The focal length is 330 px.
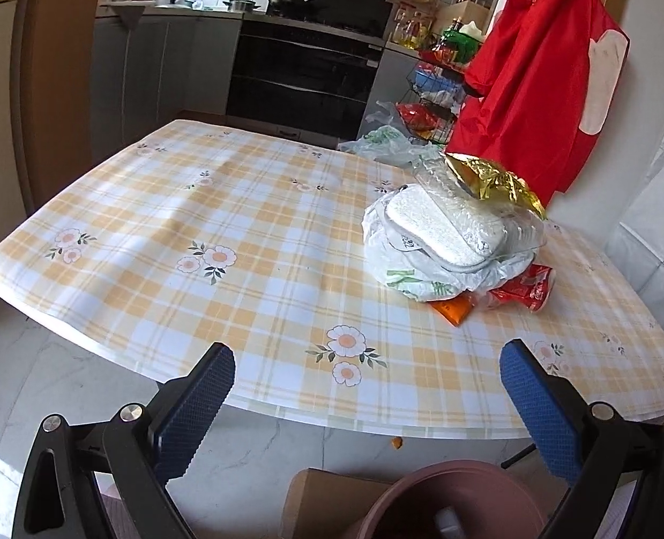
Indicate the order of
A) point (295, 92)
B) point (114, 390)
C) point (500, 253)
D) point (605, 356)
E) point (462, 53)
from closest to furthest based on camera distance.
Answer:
1. point (500, 253)
2. point (605, 356)
3. point (114, 390)
4. point (462, 53)
5. point (295, 92)

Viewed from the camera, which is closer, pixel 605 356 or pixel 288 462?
pixel 605 356

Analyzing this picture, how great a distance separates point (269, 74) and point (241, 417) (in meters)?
1.93

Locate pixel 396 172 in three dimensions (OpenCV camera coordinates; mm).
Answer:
(142, -215, 699)

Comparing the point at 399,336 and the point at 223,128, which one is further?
the point at 223,128

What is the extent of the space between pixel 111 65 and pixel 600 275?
6.167 ft

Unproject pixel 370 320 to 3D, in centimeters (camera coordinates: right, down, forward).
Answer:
(4.0, 5.5, 34.6)

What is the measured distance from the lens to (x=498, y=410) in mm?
282

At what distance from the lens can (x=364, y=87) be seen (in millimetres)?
1819

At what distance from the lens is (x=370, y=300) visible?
1.219ft

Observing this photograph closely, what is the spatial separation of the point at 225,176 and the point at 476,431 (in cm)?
50.0

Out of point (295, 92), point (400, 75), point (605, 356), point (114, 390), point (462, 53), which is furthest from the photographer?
point (295, 92)

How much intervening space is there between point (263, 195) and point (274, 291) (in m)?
0.20

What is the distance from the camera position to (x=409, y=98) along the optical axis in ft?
5.21

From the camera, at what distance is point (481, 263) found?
1.051ft

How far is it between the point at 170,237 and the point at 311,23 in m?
1.85

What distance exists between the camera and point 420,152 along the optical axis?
4.186 feet

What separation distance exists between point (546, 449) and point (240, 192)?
0.49 meters

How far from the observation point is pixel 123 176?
17.40 inches

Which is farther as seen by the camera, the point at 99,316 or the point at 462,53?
the point at 462,53

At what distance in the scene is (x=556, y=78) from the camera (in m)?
0.51

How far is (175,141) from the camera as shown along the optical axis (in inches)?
22.82

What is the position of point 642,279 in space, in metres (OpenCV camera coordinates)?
(0.933, 0.052, 0.668)
